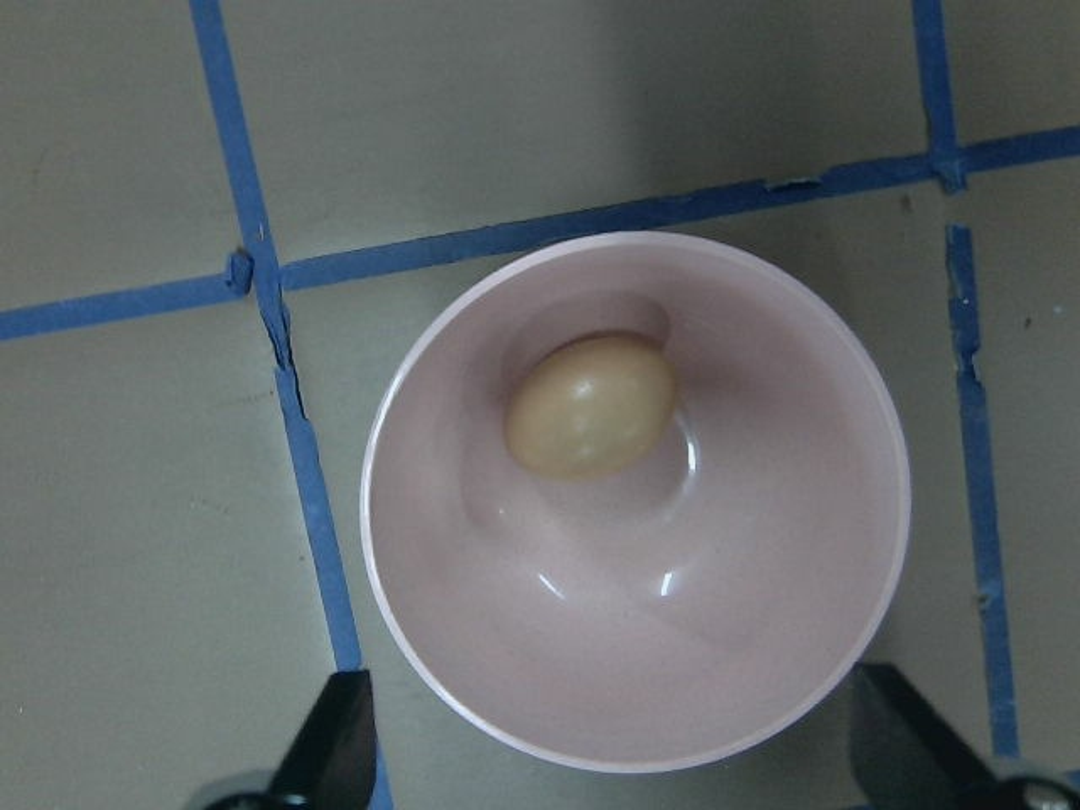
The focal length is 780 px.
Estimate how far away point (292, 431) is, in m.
0.276
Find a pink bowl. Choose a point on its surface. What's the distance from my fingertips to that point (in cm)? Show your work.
Where the fingertips would meet: at (605, 688), depth ≈ 16.0 cm
Pink bowl: at (650, 616), depth ≈ 26.7 cm
Ahead = object depth − fingertip depth = 26.7 − 16.0 = 10.7 cm
Right of the fingertips ≈ 2.4 cm
Down from the fingertips ≈ 1.4 cm
Total distance = √(ahead² + right² + down²) = √(10.7² + 2.4² + 1.4²) = 11.1 cm
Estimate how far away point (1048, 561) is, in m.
0.284
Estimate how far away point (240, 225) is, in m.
0.266
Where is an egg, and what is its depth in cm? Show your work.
Position in the image: (594, 405)
Edge pixels: (508, 450), (671, 368)
Span in the image = √((671 − 508)² + (450 − 368)²) = 182 px
Actual span ≈ 5.9 cm
Depth = focal length × actual span ÷ span in the image = 780 × 5.9 ÷ 182 = 25.3 cm
